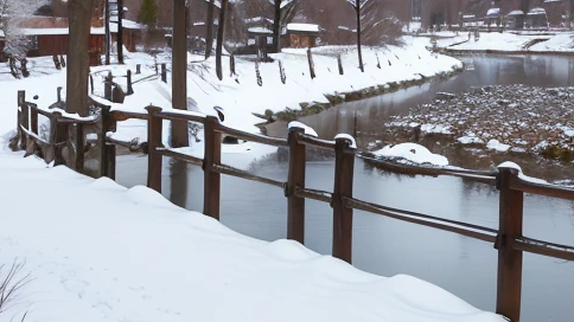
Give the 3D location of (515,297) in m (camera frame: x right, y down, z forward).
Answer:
(1.55, 0.93, 4.95)

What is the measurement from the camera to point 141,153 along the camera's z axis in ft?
50.4

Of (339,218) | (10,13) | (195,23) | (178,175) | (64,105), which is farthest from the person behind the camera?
(195,23)

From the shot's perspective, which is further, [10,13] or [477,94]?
[10,13]

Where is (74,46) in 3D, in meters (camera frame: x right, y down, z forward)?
(-3.91, -2.13, 13.87)

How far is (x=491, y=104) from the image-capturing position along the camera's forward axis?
24.1m

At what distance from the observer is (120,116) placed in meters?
9.58

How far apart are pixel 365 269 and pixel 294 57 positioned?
100 ft

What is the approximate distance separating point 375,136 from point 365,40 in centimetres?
3161

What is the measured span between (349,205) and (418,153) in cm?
821

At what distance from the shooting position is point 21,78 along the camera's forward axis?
3288 cm

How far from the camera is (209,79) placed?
26241 millimetres

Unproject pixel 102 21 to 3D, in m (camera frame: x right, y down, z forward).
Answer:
(-13.83, -10.57, 56.25)

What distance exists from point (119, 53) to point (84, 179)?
31.6 metres

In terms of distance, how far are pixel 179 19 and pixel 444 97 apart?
1665 cm

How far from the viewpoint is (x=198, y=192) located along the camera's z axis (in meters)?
12.1

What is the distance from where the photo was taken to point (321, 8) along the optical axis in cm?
6036

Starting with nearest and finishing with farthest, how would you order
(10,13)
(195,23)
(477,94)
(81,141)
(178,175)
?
1. (81,141)
2. (178,175)
3. (477,94)
4. (10,13)
5. (195,23)

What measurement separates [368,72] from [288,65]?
5040 millimetres

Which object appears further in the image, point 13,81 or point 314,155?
point 13,81

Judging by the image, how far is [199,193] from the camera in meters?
12.0

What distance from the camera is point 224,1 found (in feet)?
101

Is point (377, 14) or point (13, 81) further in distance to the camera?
point (377, 14)
